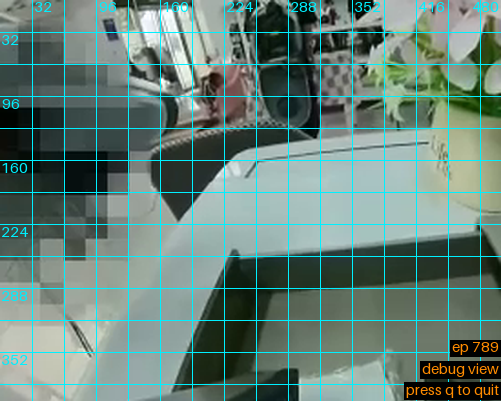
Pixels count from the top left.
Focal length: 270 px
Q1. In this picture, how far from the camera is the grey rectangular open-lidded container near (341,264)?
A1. 146 mm

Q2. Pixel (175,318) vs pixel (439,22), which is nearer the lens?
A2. pixel (439,22)

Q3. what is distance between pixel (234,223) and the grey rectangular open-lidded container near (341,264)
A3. 148 mm

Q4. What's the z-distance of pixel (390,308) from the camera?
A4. 128 mm

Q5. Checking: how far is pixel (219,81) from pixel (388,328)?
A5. 3989 mm

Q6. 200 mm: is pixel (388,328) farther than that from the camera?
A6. nope

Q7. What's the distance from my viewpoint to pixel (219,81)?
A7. 3726 mm

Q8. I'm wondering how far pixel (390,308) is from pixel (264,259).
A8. 77 mm

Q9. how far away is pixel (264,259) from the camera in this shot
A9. 160 mm

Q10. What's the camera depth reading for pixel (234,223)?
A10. 278 mm

